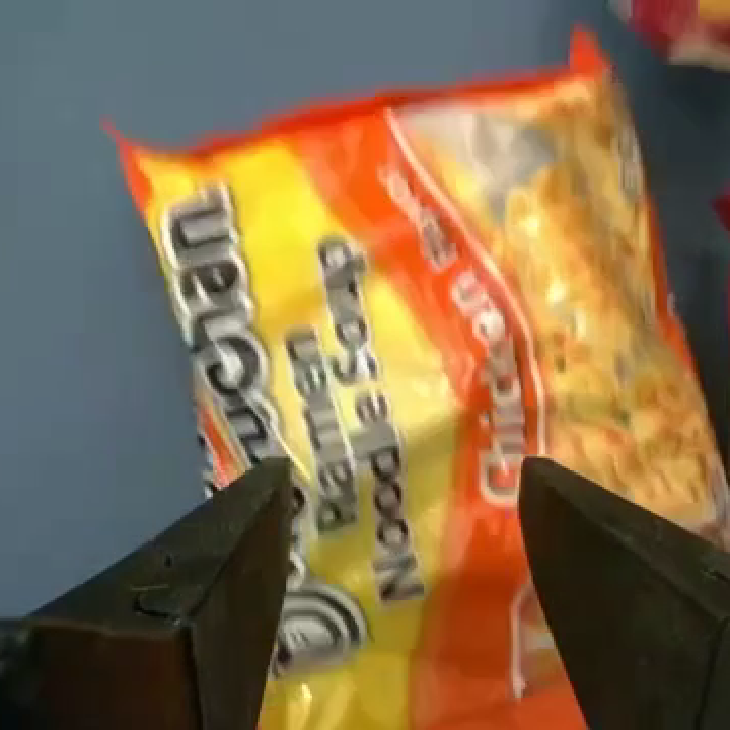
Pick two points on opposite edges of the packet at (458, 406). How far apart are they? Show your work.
True size ≈ 10.1 cm
Opposite edges: (209, 468), (685, 350)
Apparent size = √((685 - 209)² + (468 - 350)²) = 490 px
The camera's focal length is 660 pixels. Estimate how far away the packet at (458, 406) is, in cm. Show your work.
Depth = focal length × true size / apparent size = 660 × 10.1 / 490 = 13.6 cm
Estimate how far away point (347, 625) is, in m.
0.117
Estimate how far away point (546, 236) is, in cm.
13.3
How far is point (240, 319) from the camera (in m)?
0.121
